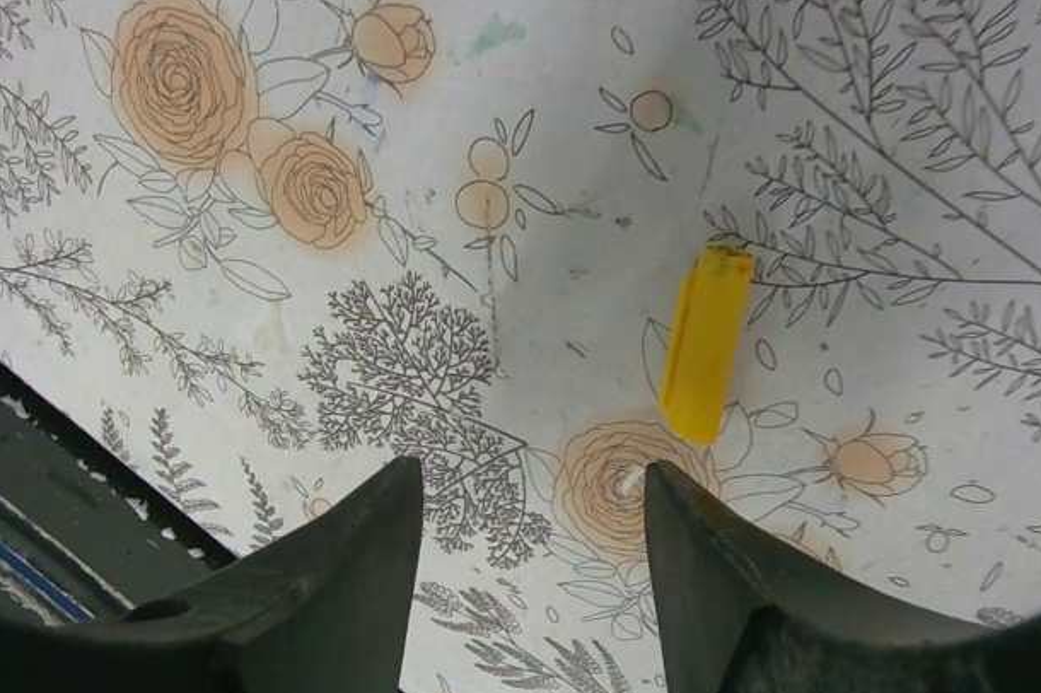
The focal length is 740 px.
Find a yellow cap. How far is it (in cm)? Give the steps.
Pixel: (717, 284)
Opposite edges: (684, 438), (723, 247)
Span in the image = sqrt((723 - 684)**2 + (438 - 247)**2) = 195 px
Physical span ~ 4.3 cm
Distance = focal length * physical span / span in the image = 740 * 4.3 / 195 = 16.3 cm
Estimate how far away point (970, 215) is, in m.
0.14
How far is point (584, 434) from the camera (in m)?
0.18
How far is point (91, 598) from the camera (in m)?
0.26
